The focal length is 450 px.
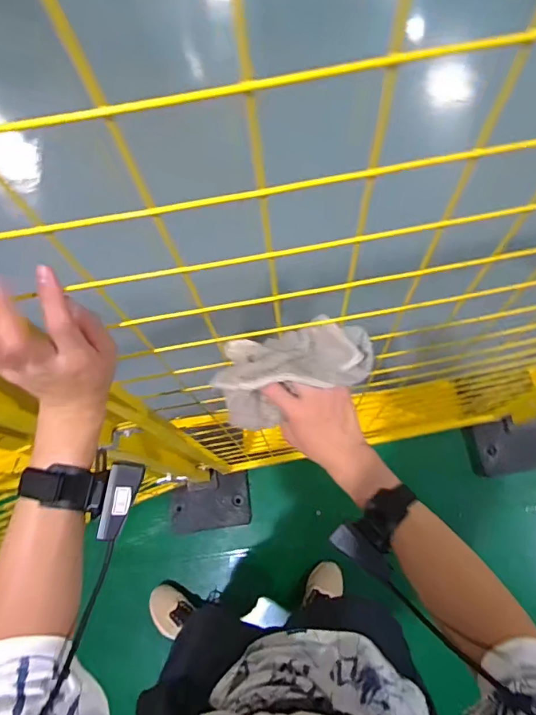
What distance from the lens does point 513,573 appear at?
1457 mm

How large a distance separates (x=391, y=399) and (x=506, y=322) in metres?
0.688

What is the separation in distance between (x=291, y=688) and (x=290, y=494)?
0.906m

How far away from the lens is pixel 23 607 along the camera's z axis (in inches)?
14.32

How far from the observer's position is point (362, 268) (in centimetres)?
50.7

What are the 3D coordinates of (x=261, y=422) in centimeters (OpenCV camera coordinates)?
(-0.6, 7.1, 49.5)

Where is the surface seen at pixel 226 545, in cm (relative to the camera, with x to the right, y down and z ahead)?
(-12.5, 57.1, 139.1)

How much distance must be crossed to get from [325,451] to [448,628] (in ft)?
0.633

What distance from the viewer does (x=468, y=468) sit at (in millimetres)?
1421

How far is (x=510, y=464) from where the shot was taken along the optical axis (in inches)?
53.72

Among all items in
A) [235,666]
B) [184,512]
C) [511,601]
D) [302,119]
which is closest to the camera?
[302,119]

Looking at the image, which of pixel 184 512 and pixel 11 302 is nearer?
pixel 11 302

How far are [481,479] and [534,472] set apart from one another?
15.2cm

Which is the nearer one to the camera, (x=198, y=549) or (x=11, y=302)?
(x=11, y=302)

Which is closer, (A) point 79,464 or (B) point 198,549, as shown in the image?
(A) point 79,464

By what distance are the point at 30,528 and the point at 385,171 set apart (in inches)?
14.99

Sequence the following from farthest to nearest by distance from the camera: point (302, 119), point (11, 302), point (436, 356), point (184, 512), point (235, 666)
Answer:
point (184, 512) → point (436, 356) → point (235, 666) → point (302, 119) → point (11, 302)

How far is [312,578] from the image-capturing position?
1315mm

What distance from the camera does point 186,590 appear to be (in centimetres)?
134.9

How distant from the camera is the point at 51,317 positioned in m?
0.330

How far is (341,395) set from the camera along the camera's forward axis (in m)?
0.500

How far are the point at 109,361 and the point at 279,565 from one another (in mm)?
1157

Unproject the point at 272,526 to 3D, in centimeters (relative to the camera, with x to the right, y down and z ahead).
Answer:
(1.6, 52.0, 140.3)
